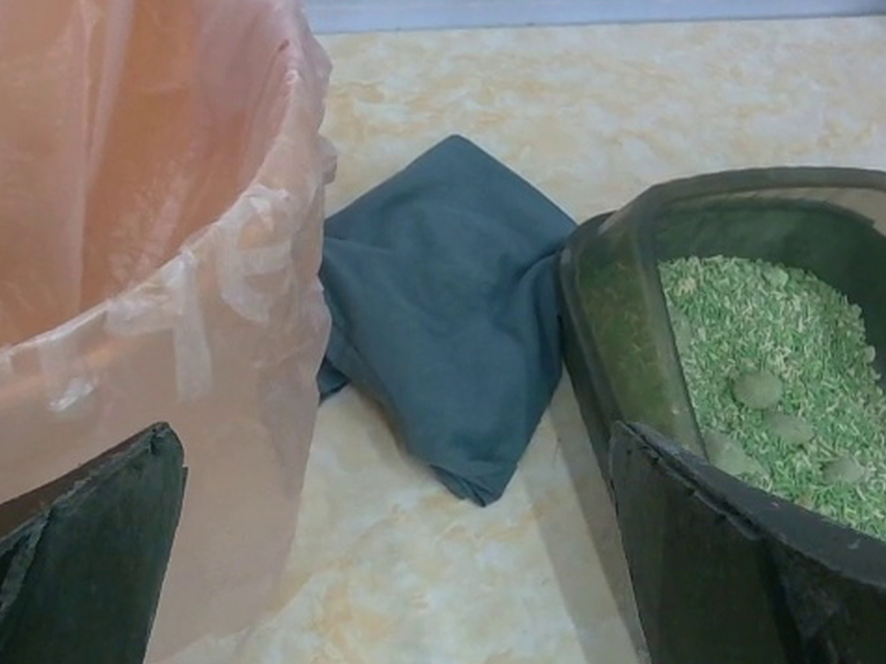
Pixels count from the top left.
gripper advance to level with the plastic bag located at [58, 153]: 20.5 cm
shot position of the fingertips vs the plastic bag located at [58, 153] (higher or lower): lower
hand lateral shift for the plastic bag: left by 16.0 cm
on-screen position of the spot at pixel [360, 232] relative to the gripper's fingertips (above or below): above
